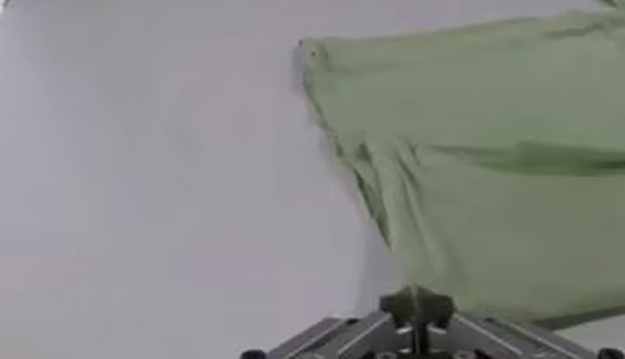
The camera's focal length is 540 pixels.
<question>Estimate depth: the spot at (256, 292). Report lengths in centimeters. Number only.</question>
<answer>30.4</answer>
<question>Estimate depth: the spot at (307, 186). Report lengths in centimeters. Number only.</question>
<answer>36.4</answer>
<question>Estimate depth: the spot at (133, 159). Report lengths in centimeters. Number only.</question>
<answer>39.9</answer>
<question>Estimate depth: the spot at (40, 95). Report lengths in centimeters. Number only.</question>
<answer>47.0</answer>
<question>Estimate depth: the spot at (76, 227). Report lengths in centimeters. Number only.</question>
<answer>35.5</answer>
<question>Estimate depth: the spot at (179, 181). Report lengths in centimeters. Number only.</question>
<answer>37.9</answer>
